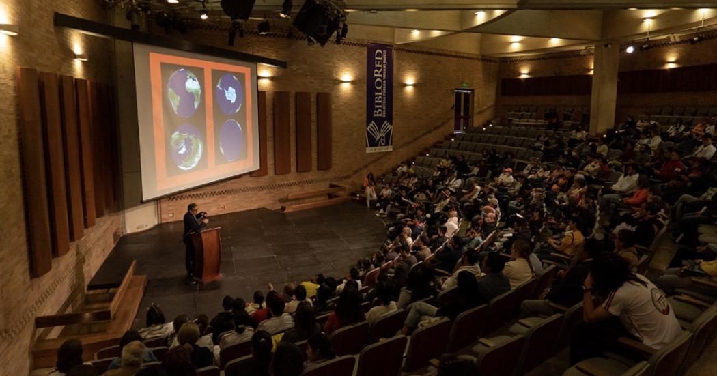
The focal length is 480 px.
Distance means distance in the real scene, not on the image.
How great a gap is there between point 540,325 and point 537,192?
20.7ft

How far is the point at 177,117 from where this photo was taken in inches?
322

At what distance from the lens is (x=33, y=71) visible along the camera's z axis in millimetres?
5184

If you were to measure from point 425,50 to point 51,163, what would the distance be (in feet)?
43.3

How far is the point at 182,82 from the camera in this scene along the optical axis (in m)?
8.22

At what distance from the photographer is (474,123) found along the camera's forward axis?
62.4 feet

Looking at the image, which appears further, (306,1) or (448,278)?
(306,1)

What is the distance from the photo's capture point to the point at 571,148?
13.2 m

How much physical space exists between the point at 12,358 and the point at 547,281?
534cm

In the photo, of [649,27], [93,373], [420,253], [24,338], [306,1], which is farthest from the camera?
[649,27]

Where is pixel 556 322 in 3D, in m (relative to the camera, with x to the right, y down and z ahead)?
(1.43, 0.97, 3.43)

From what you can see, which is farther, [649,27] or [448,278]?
[649,27]

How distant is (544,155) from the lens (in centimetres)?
1366

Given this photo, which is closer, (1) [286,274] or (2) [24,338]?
(2) [24,338]

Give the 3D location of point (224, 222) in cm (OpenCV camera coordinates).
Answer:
(-325, 84, 1157)

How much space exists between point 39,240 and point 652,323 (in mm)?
5783

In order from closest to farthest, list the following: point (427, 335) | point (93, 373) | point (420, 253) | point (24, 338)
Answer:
point (93, 373), point (427, 335), point (24, 338), point (420, 253)

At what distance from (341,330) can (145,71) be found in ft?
18.2

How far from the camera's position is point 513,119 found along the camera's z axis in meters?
18.2

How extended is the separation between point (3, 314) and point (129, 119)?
608 cm

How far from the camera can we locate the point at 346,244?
979 centimetres

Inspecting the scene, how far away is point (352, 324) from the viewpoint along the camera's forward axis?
12.6ft

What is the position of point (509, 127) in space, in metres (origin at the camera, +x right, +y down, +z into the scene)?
(5.69, -2.29, 17.98)
